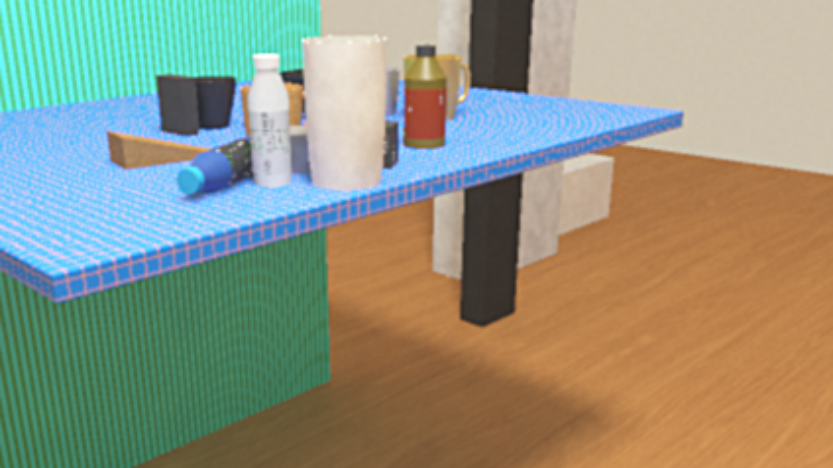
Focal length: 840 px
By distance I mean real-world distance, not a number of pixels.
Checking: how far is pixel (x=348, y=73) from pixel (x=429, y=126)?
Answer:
289 millimetres.
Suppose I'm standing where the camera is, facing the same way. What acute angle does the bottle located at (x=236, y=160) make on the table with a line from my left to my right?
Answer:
73 degrees.
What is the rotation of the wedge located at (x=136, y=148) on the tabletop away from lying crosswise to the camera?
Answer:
37 degrees.
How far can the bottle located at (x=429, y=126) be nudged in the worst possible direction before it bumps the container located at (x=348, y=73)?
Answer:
171 millimetres.
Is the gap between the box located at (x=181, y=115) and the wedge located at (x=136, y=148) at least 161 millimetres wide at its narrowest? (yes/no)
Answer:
No.
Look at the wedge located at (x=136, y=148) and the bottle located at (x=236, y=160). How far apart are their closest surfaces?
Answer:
105 millimetres.
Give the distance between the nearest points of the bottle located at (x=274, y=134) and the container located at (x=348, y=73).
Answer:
21 millimetres.
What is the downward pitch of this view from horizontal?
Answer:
17 degrees.
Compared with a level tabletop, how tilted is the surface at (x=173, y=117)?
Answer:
90 degrees.
